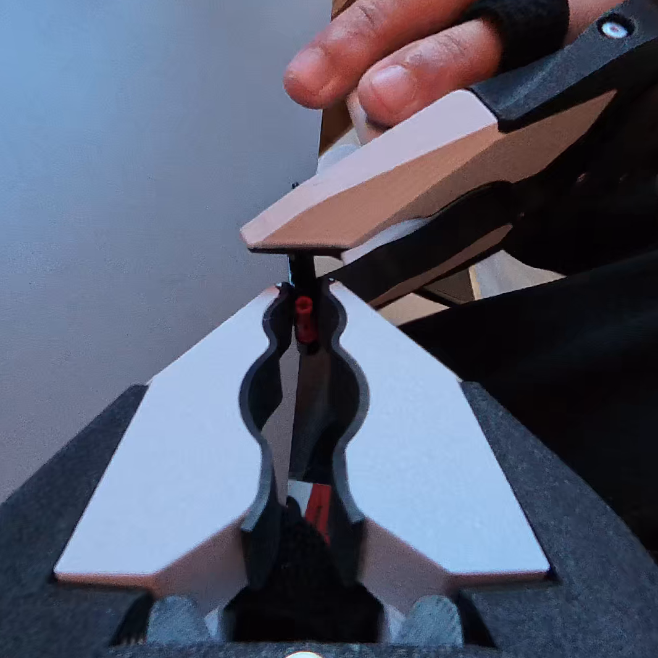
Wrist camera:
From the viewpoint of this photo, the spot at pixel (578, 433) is 29.3 centimeters away.
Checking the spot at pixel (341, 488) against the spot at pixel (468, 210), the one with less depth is the spot at pixel (341, 488).
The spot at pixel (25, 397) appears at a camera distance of 17.2 centimeters.
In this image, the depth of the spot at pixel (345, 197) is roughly 11.8 centimeters.
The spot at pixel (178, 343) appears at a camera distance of 22.3 centimeters.
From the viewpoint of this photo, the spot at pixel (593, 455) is 28.5 centimeters away.
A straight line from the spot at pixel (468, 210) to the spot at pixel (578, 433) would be 18.3 centimeters long.
